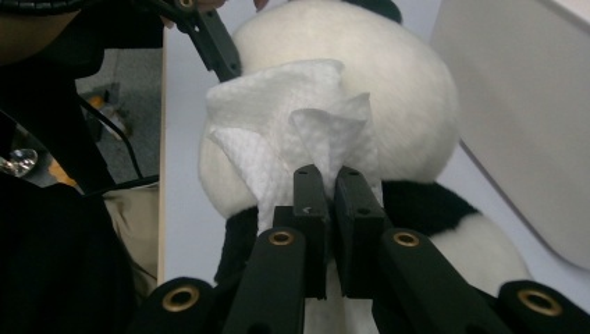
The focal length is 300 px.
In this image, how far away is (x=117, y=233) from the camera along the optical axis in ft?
1.193

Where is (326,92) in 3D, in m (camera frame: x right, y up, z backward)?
(0.013, 0.032, -0.129)

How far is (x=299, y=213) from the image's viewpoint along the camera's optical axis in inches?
3.01

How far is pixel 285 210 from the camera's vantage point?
3.48 inches

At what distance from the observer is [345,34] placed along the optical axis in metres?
0.157

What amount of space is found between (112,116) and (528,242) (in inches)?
50.10

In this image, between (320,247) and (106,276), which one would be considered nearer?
(320,247)

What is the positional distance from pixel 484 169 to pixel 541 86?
0.105 m

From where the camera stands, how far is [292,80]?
0.135 metres

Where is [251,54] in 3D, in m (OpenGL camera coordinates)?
(-0.024, 0.063, -0.169)

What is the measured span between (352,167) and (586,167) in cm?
17.1

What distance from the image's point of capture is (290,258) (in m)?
0.063

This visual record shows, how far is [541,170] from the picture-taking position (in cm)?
21.6

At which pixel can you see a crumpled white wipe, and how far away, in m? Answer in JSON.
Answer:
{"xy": [292, 125], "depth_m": 0.119}

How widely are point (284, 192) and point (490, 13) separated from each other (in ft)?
0.703

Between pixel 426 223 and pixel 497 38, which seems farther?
pixel 497 38

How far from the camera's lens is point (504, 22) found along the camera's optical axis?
0.207 m

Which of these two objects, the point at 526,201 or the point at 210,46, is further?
the point at 526,201
